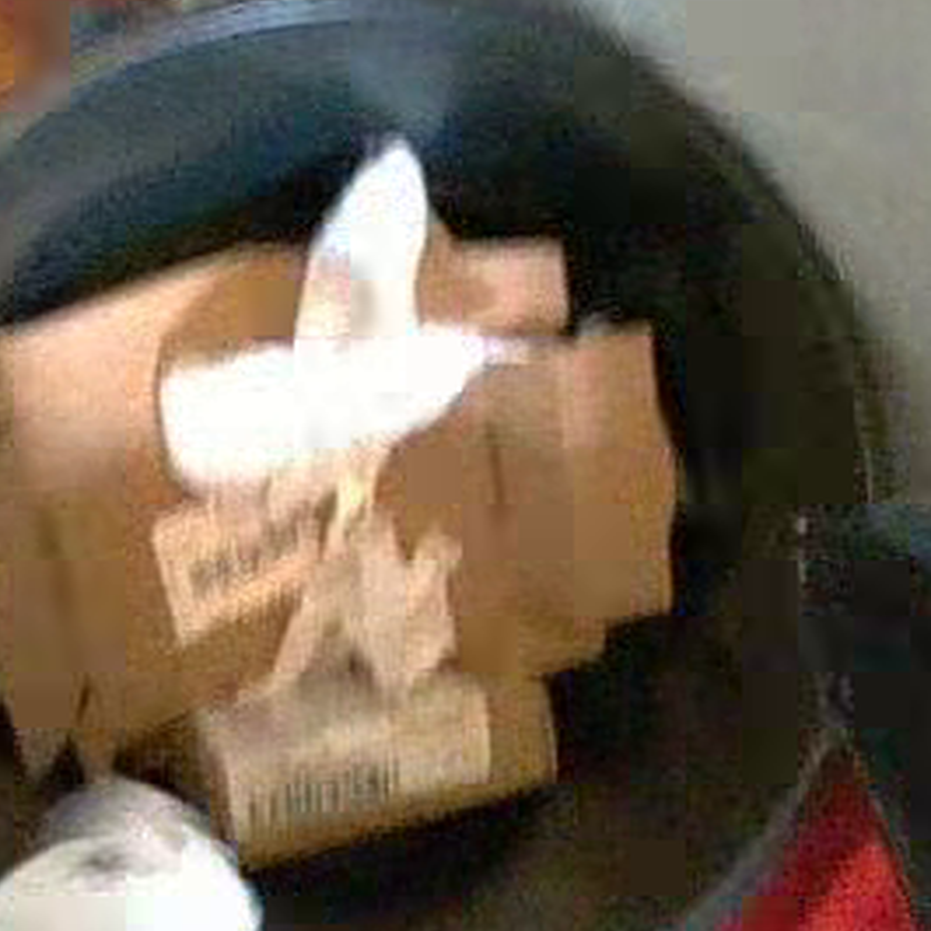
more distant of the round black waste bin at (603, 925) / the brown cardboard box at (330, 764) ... brown cardboard box
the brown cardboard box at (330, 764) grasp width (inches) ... 2
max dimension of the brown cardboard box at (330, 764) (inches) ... 5
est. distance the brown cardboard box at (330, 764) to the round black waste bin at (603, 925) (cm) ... 12
